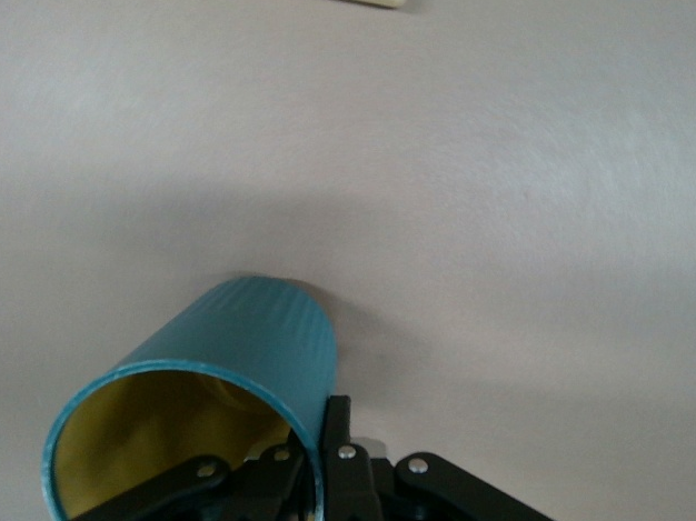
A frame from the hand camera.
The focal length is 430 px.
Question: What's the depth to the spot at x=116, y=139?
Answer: 20.9 centimeters

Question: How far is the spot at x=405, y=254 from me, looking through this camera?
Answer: 20.6 centimeters

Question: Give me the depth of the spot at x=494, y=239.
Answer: 20.1 centimeters

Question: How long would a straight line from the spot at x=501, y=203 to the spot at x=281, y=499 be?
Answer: 15.7 centimeters

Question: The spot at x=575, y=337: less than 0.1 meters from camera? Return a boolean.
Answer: False

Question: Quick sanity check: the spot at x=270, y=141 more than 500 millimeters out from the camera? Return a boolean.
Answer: False

